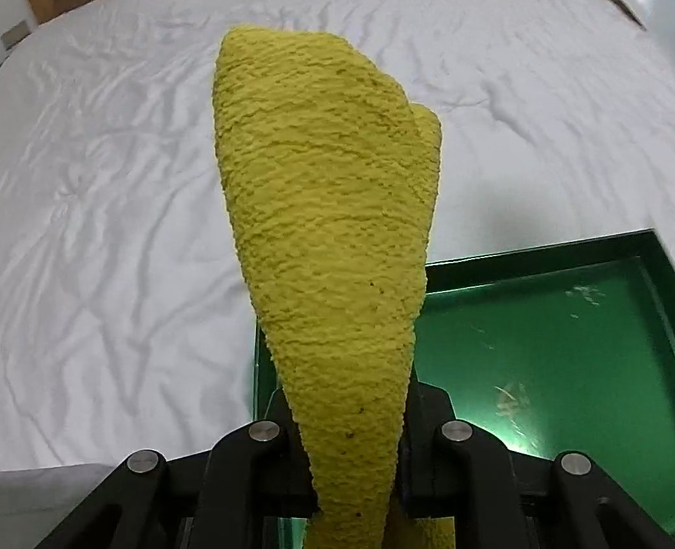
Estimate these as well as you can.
Range to pixel <73, 388>? Measure in cm. Tell me briefly. 23.0 cm.
Range to pixel <120, 26>? Measure in cm. Tell me briefly. 64.7 cm.
Range to pixel <339, 506>? Measure in cm. Tell me briefly. 6.9 cm.
Range to pixel <253, 437>? Measure in cm. Tell me briefly. 7.7 cm.
Range to pixel <654, 103>? Measure in cm. Tell me briefly. 30.8 cm.
